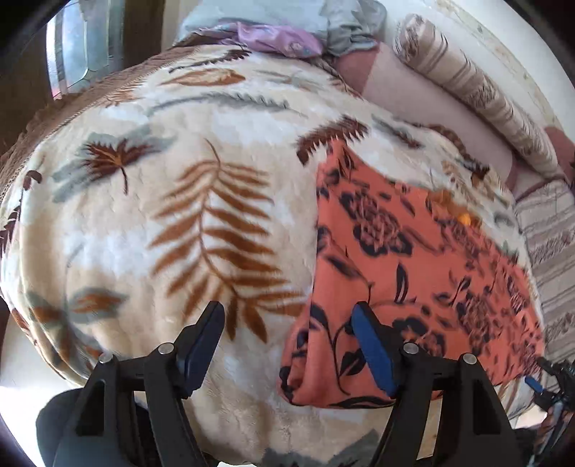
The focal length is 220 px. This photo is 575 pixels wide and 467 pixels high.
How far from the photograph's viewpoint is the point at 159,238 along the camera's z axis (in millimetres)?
138

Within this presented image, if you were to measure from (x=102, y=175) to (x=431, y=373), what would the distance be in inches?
10.66

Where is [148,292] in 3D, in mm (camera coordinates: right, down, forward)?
(-88, 29, 120)

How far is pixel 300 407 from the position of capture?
0.116 meters

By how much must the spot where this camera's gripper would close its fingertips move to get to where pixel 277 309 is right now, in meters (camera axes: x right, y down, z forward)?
(-0.005, 0.006, 0.010)

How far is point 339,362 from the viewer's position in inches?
4.25

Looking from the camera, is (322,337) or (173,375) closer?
(173,375)

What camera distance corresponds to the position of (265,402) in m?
0.110

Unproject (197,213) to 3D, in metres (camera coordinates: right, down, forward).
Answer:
(-0.066, -0.025, 0.154)

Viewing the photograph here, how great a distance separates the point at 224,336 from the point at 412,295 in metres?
0.139

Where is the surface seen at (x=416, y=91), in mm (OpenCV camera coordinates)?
(360, -430, 419)

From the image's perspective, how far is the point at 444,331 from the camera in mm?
139

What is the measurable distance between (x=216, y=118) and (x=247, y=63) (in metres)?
0.297

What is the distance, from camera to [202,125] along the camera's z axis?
219mm

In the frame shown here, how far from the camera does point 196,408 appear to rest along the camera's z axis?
0.097 m

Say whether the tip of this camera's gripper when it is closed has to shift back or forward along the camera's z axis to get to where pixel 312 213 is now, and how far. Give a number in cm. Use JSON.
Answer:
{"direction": "forward", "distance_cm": 6.4}

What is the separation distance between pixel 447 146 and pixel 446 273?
1.681ft

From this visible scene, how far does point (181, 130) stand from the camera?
0.675 feet

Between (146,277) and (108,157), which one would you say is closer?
(146,277)

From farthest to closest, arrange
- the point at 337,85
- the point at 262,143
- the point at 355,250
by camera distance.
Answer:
the point at 337,85, the point at 262,143, the point at 355,250

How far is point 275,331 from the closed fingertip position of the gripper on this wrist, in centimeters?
2.0

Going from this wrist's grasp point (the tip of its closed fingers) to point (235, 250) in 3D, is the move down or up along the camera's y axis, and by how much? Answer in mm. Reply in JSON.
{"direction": "up", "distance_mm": 32}

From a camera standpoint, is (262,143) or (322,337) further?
(262,143)

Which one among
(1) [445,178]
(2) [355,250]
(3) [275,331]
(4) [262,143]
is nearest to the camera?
(3) [275,331]

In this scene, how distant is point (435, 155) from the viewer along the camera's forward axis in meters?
0.397

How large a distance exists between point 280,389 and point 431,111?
703mm

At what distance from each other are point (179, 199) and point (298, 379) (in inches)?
6.00
